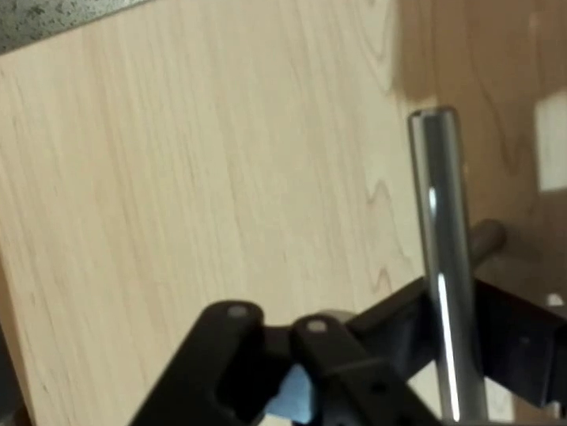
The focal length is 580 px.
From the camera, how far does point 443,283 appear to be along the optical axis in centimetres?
14.0

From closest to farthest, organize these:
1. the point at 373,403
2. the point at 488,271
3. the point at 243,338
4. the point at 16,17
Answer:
1. the point at 373,403
2. the point at 243,338
3. the point at 488,271
4. the point at 16,17

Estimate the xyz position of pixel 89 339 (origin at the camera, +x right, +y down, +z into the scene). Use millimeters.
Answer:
(-122, 81, 377)

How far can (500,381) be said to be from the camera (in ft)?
0.444

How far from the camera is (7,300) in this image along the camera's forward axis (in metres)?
0.397

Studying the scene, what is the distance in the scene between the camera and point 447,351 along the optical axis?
14.3 centimetres

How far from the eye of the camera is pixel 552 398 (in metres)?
0.097

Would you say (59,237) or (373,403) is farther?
(59,237)

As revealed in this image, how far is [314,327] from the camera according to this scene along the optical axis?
12.1cm

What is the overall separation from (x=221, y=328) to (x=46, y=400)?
1.110 ft

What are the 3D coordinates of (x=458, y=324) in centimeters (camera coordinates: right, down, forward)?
(4.4, 2.8, 14.1)

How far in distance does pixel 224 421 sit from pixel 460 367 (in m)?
0.073

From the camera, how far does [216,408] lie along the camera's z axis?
97mm

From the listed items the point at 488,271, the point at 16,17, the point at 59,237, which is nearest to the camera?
the point at 488,271

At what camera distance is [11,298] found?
0.396 metres

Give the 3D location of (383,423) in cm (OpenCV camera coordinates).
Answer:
(1.5, 3.2, 8.6)

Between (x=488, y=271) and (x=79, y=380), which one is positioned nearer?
(x=488, y=271)

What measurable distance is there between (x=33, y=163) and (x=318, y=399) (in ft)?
0.999

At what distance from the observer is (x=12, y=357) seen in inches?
15.96

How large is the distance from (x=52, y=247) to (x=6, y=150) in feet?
0.211

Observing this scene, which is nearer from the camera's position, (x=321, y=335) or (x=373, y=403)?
(x=373, y=403)

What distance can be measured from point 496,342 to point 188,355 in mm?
74

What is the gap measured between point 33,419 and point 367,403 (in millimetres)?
387
